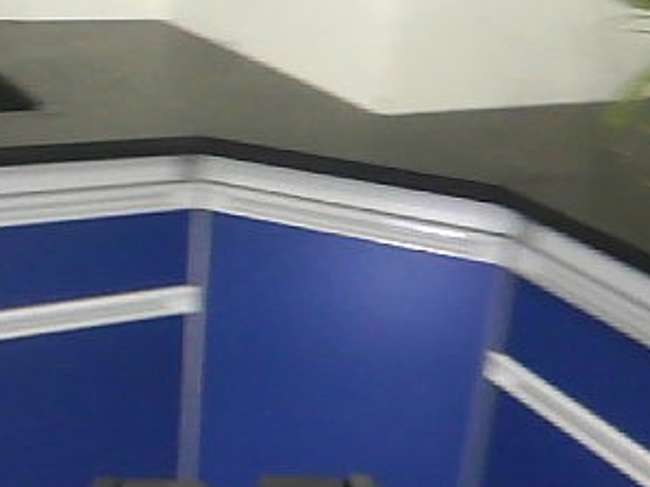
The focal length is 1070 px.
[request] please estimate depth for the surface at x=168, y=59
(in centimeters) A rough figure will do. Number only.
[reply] 166
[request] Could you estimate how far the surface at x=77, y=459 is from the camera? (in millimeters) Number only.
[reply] 1354
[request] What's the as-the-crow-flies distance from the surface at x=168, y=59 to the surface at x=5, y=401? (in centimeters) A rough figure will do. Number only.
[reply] 63
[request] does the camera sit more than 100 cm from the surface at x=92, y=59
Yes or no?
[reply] yes
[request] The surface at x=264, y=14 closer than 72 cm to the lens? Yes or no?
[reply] no
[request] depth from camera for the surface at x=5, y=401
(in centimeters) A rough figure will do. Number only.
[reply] 127
